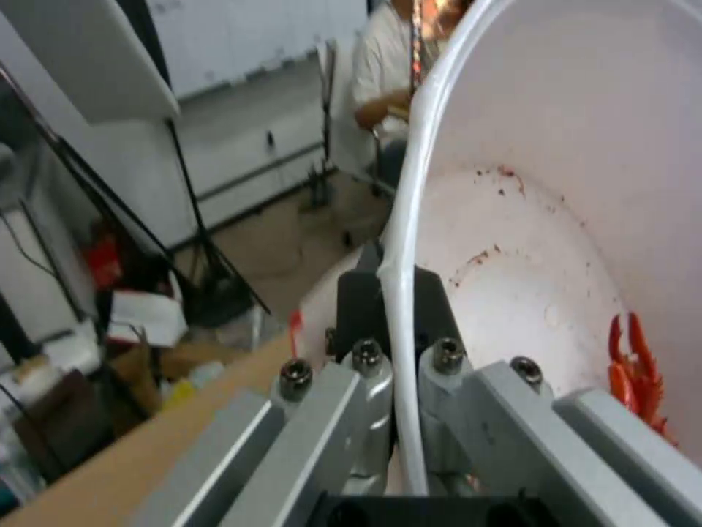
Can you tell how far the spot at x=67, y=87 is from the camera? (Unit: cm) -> 139.2
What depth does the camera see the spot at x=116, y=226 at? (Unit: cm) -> 234.4
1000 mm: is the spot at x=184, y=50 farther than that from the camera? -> Yep
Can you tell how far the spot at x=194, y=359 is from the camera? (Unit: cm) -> 158.3
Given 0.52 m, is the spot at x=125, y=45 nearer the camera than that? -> Nope
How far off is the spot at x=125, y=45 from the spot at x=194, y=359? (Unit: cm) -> 96.0
